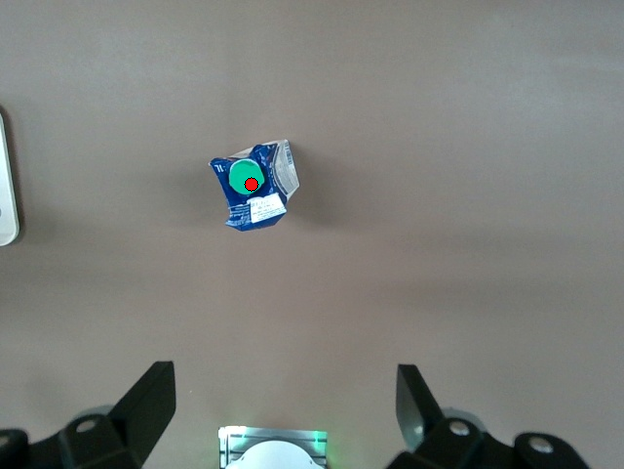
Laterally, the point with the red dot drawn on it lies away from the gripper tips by 2 in left.
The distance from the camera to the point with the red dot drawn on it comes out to 14 in.
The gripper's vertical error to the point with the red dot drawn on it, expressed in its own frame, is 3 in up.
